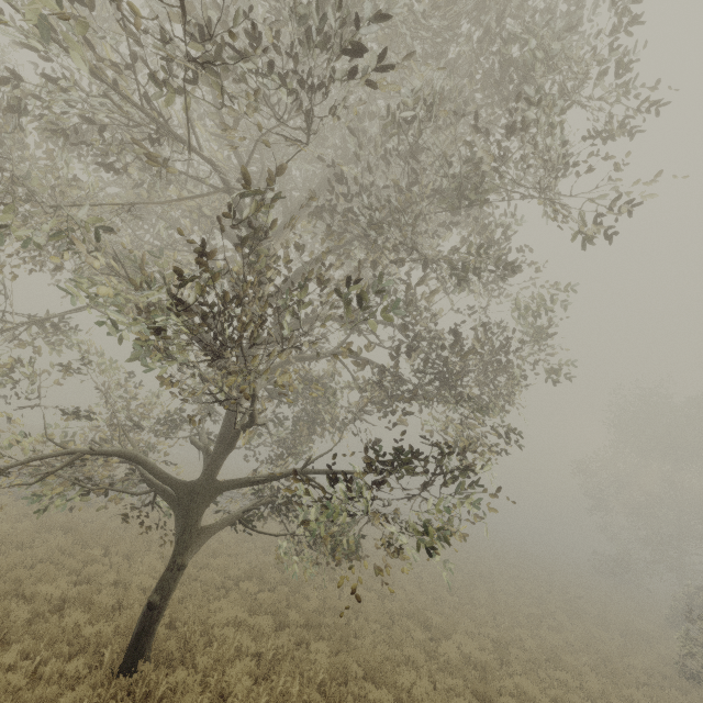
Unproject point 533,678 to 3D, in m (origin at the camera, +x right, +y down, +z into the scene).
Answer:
(5.45, 9.80, 10.54)

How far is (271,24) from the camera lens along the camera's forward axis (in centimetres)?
231

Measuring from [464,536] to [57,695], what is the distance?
7.56 metres

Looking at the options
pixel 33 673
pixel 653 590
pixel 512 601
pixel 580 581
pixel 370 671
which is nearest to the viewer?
pixel 33 673

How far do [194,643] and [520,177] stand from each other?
13.7 metres

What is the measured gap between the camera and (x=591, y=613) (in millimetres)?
20047

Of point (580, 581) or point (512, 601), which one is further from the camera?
point (580, 581)

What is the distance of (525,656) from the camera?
38.5ft

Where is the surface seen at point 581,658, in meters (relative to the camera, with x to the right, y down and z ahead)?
(8.78, 11.71, 13.41)

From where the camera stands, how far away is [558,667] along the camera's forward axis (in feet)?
38.7

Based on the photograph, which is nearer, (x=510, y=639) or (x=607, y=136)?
(x=607, y=136)

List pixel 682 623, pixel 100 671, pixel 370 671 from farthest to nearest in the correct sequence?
pixel 682 623 > pixel 370 671 > pixel 100 671

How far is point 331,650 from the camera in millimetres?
9398

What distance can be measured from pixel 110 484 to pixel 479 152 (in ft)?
33.9

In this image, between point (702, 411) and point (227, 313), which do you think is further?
point (702, 411)

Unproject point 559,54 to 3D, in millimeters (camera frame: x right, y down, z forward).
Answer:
(4576, -6531, 7727)

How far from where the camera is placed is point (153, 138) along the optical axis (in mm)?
5016

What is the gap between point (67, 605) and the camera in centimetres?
866

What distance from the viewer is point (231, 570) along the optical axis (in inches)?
501

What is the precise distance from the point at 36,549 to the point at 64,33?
44.2ft

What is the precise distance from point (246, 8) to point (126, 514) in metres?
12.9
